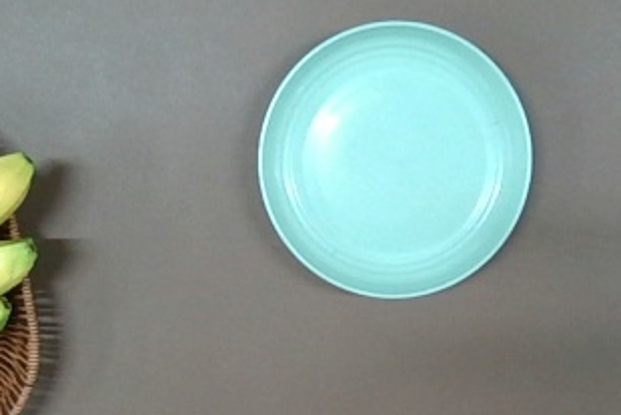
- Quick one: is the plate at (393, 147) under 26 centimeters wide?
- yes
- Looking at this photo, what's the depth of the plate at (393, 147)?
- Roughly 57.9 centimeters.
